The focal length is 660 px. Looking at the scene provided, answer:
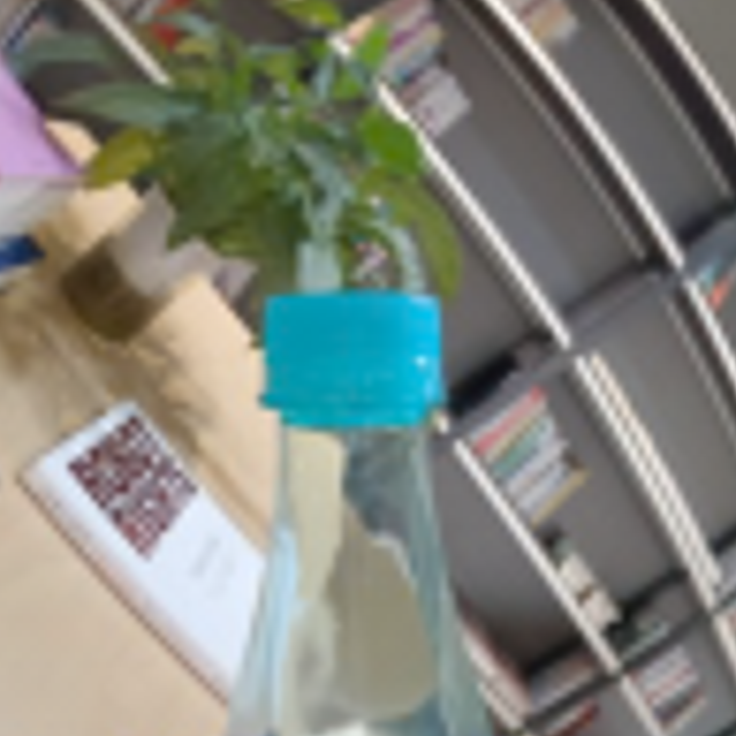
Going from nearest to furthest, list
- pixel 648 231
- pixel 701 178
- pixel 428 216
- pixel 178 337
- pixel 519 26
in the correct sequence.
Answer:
pixel 428 216 < pixel 178 337 < pixel 519 26 < pixel 648 231 < pixel 701 178

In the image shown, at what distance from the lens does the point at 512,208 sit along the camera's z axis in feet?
6.58

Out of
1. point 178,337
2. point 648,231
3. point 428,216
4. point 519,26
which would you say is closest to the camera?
point 428,216

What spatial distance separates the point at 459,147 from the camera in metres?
1.96

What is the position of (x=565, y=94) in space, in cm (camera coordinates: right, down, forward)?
(52.8, -75.9, 164.0)

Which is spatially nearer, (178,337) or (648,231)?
(178,337)

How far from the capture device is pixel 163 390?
2.074 feet

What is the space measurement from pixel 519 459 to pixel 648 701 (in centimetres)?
125.3

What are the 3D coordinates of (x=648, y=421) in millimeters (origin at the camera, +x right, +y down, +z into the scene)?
(964, 155, 2136)

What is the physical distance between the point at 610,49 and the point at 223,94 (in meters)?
1.82

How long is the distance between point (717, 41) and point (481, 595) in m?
2.21

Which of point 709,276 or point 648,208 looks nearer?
point 648,208

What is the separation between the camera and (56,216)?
2.196 ft

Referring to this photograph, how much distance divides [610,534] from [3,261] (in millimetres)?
2241

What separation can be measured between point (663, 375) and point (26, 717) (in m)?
2.19

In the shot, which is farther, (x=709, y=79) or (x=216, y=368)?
(x=709, y=79)

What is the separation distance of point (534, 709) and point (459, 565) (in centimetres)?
63.8

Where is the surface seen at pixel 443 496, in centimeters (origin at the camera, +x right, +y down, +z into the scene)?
(26.2, 43.7, 224.0)

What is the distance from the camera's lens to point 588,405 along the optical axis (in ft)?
6.95

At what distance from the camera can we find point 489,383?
6.789 ft

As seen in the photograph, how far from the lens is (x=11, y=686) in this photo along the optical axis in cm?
26.0

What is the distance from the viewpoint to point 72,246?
0.66 m

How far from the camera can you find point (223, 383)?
788 millimetres
